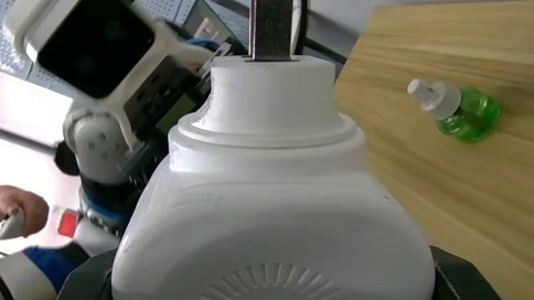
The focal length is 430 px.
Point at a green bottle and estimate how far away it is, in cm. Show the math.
Position in the image: (467, 113)
Endpoints: (408, 90), (496, 126)
Span in pixels = √((496 − 408)² + (126 − 90)²) = 95 px
True span ≈ 8.0 cm
Distance = focal length × true span / span in pixels = 430 × 8.0 / 95 = 36.2 cm
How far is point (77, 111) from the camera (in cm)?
28.5
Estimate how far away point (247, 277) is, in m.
0.07
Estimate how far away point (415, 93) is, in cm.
37.1
